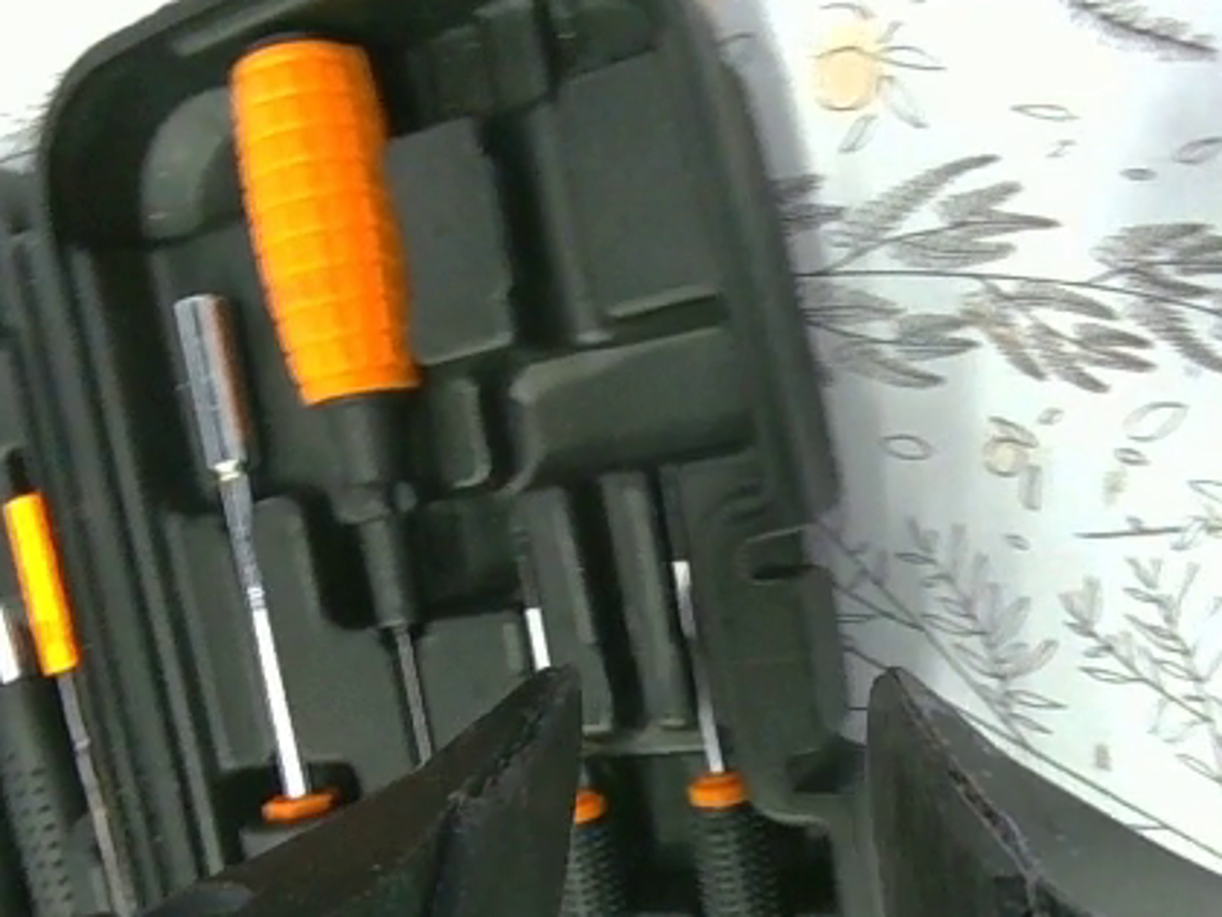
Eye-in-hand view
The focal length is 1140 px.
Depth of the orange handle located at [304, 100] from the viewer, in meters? About 0.193 meters.
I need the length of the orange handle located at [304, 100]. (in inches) I'd say 2.4 inches.
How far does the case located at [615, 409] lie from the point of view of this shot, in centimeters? 18.8 centimeters from the camera.
